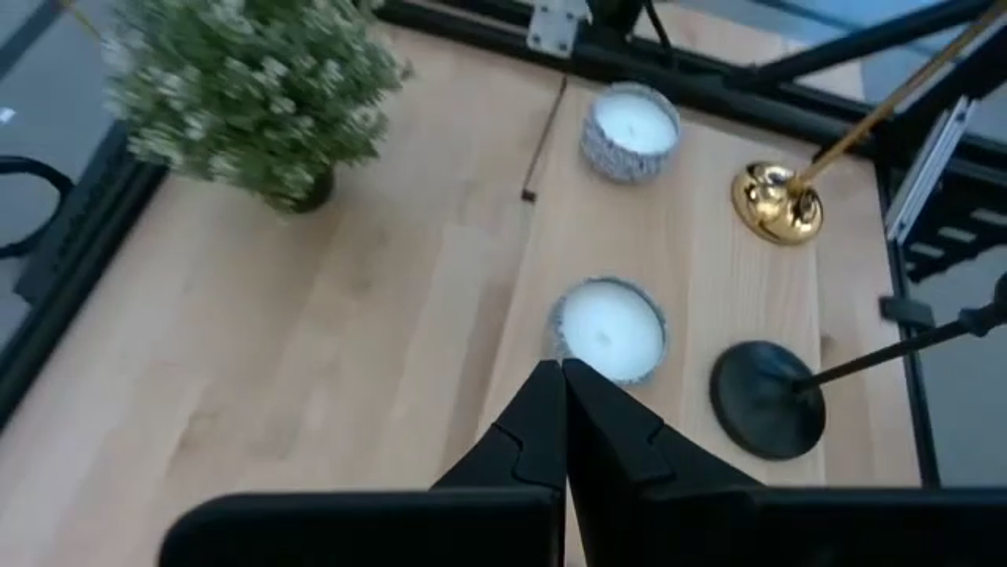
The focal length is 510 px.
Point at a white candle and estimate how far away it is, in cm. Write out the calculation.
Pixel: (609, 322)
Endpoints: (565, 300), (660, 358)
Size in pixels = √((660 − 565)² + (358 − 300)²) = 111 px
True size ≈ 5.8 cm
Depth = focal length × true size ÷ size in pixels = 510 × 5.8 ÷ 111 = 26.6 cm
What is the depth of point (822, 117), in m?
0.616
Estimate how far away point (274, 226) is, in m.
0.452
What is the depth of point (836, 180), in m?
0.590
